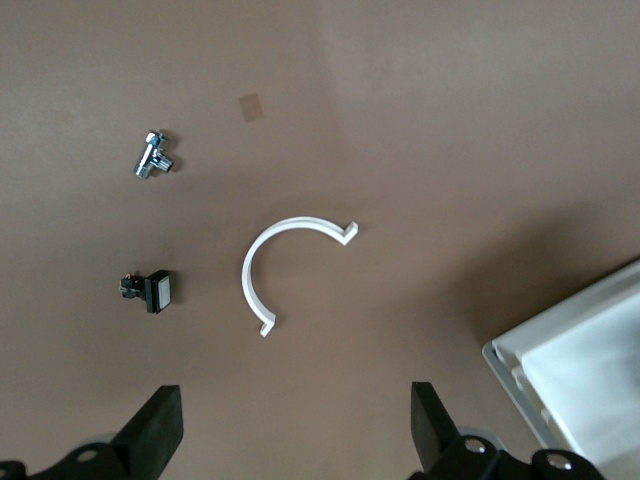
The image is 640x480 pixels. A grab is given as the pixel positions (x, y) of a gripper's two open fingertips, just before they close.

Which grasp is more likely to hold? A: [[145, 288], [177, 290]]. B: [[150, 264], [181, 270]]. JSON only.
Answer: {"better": "A", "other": "slips"}

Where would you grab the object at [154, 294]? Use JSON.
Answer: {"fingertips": [[157, 258], [164, 318]]}

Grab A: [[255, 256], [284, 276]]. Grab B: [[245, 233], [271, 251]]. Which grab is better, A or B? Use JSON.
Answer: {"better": "B", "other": "finger_hits_object"}

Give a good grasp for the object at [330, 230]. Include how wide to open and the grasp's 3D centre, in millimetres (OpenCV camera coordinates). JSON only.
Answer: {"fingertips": [[249, 235], [267, 248]], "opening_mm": 30, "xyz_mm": [-85, -3, 507]}

